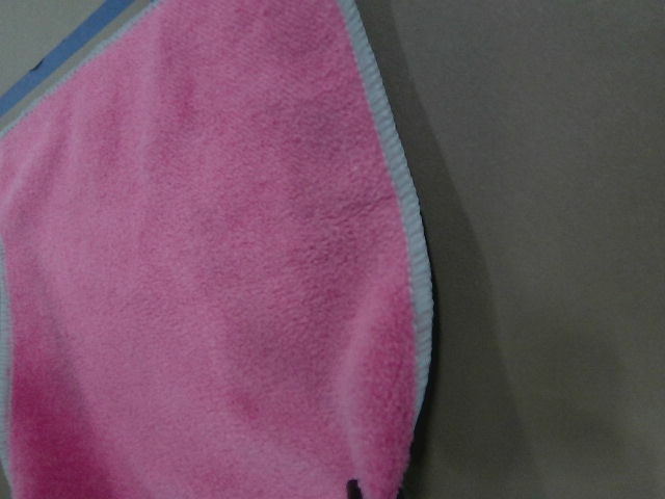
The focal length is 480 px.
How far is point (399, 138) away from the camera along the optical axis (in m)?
0.154

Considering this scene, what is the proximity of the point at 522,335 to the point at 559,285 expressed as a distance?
0.059 feet

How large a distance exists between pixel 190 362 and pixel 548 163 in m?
0.154

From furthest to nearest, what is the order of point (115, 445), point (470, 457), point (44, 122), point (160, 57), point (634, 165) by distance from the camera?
point (44, 122) → point (115, 445) → point (160, 57) → point (470, 457) → point (634, 165)

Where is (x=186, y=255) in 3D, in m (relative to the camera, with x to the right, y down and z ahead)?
(-0.061, 0.003, 0.199)

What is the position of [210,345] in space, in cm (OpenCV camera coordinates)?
(-4.9, 3.9, 19.2)

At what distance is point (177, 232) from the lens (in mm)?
201

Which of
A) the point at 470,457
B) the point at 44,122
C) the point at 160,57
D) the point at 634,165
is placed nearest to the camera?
the point at 634,165

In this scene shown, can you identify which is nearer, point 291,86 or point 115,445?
point 291,86

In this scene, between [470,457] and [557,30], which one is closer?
[557,30]

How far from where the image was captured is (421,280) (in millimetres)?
150

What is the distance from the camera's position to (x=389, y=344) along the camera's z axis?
150 millimetres

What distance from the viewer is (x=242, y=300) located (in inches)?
7.21

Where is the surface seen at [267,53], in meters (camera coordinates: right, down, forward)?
(-0.024, -0.070, 0.174)

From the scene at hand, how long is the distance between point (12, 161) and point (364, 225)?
222 mm

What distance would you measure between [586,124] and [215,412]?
6.49 inches

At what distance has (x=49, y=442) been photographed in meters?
0.233

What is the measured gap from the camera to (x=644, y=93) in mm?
121

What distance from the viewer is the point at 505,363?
0.143m

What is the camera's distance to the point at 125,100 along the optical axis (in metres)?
0.214

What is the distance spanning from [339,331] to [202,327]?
2.51 inches

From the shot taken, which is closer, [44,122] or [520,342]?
[520,342]
